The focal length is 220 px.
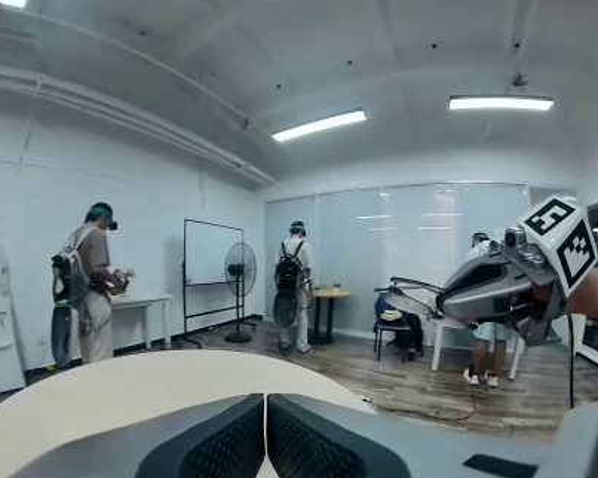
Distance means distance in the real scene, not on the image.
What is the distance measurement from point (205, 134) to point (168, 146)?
645 mm

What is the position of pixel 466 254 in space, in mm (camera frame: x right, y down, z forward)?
(2361, 124, 2899)

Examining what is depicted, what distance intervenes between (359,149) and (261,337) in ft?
11.137

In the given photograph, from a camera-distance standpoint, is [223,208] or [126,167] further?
[223,208]

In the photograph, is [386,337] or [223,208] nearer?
[386,337]

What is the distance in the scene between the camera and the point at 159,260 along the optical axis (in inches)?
101.24

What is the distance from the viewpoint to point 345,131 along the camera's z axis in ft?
12.657

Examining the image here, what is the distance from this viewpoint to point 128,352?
2.007m

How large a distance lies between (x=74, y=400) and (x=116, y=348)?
7.795ft

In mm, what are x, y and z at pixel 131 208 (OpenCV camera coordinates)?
(-1977, -453, 2284)

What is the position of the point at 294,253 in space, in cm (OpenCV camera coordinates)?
(-5.2, 17.1, 277.7)

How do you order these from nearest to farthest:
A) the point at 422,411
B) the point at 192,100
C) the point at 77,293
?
the point at 77,293 → the point at 422,411 → the point at 192,100

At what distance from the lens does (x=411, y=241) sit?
3256 mm

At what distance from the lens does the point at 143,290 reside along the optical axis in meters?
2.300

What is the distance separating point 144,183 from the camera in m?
2.475

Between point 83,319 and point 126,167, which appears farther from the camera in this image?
point 126,167

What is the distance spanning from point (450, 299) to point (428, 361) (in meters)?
2.852

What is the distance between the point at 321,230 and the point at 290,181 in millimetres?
1136

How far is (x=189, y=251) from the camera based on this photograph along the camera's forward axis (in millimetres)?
2725

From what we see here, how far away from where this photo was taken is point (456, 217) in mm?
3027

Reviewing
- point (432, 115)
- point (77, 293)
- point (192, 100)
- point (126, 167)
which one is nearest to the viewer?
point (77, 293)

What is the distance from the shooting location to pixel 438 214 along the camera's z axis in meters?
3.142

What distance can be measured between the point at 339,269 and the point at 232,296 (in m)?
1.872
